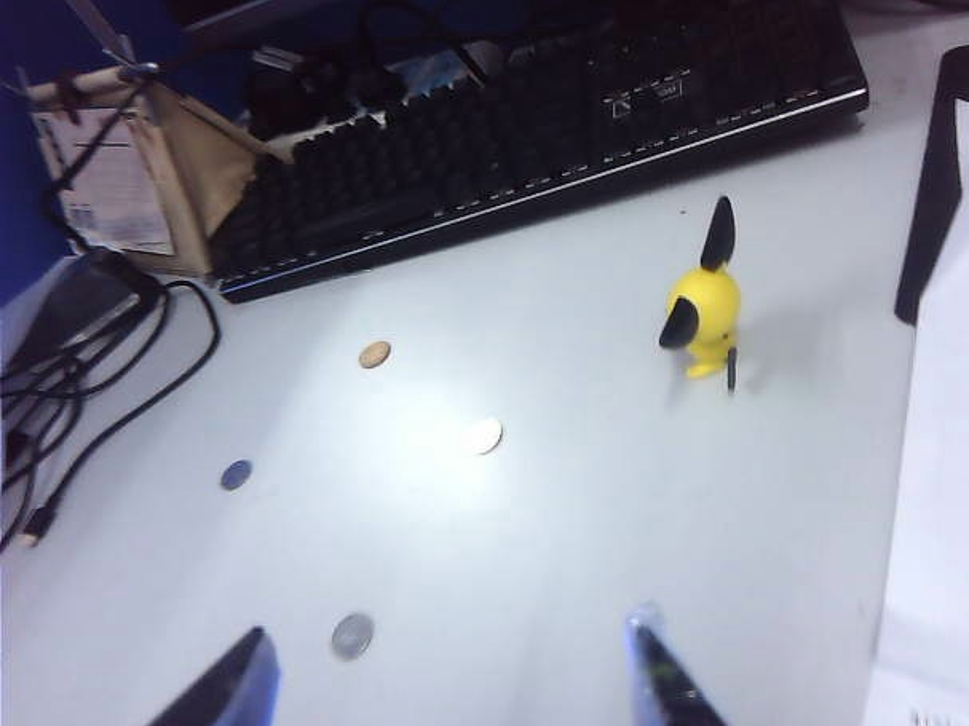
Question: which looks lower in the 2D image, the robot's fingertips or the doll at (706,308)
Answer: The robot's fingertips

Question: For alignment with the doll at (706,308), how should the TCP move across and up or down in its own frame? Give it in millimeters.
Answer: Right by 79 millimetres, down by 54 millimetres

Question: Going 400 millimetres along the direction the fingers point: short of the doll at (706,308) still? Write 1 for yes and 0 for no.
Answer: 0

